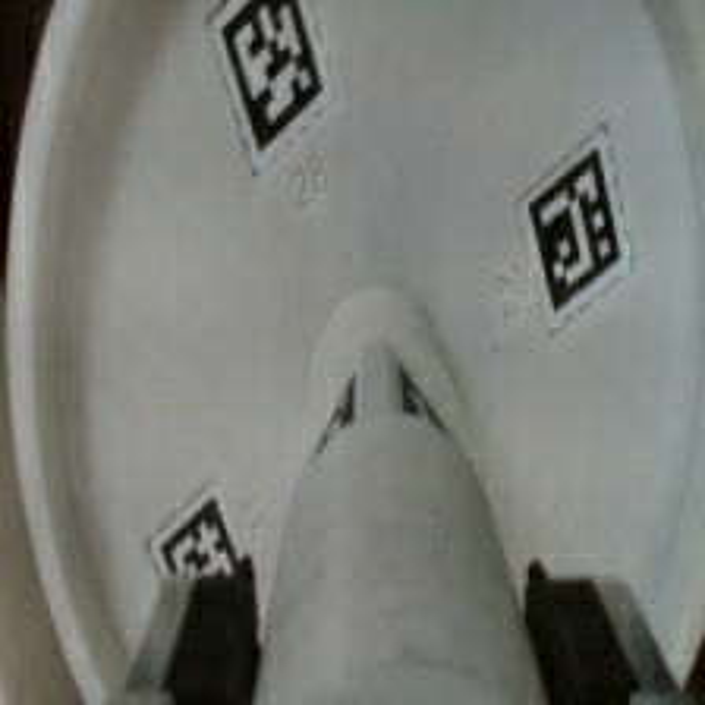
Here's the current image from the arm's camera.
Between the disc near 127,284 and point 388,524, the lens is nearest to point 388,524.
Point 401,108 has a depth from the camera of 14 cm.
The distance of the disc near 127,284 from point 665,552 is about 17 cm.
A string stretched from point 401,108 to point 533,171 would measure 4 cm.
